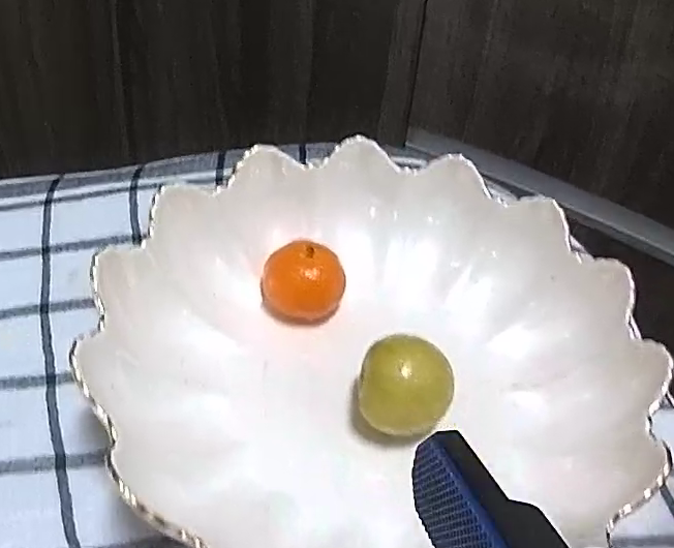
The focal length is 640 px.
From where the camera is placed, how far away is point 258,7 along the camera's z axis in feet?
2.066

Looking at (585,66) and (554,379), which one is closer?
(554,379)

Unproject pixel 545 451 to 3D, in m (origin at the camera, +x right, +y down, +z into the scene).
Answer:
(0.109, 0.088, 0.305)

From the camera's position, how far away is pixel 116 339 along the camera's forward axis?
0.901ft

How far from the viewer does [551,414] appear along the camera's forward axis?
32.1 cm

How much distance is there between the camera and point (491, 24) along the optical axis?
1.784 feet

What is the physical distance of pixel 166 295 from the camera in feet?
1.057

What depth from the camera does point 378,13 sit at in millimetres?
584

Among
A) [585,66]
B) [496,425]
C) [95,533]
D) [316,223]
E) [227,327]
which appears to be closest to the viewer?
[95,533]

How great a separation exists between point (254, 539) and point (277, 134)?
545mm

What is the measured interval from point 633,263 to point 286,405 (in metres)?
0.459

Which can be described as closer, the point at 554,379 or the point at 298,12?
the point at 554,379

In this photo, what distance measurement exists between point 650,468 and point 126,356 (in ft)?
0.792

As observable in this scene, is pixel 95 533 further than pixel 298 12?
No

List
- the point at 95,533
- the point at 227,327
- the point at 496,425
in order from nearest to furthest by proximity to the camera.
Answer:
the point at 95,533
the point at 496,425
the point at 227,327

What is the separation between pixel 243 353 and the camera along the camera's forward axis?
33.6 cm

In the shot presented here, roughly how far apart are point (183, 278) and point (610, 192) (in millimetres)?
446

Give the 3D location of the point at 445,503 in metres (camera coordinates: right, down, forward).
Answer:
(0.020, 0.039, 0.104)

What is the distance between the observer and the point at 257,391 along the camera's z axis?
1.046 ft

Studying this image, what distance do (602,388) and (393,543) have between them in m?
0.134

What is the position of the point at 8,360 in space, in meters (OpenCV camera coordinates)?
(-0.176, 0.048, 0.310)

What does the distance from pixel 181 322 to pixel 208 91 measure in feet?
1.548

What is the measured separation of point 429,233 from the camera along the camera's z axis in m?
0.387
